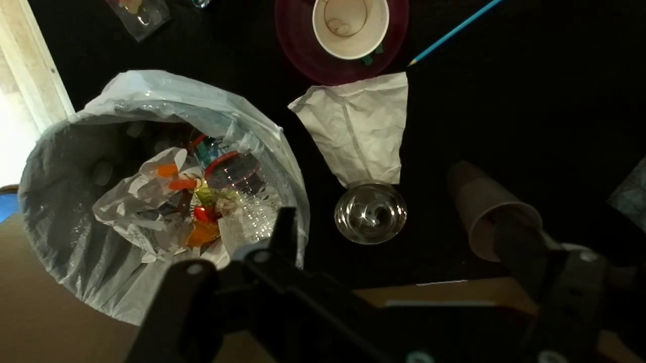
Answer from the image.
Which of the tall cup @ x=485, y=202 and the crumpled napkin @ x=363, y=121 is at the greater distance from the camera? Answer: The crumpled napkin.
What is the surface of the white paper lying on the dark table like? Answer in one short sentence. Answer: It is creased and wrinkled.
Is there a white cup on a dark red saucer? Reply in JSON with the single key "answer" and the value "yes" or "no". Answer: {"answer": "yes"}
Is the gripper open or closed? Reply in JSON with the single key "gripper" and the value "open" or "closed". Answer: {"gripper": "open"}
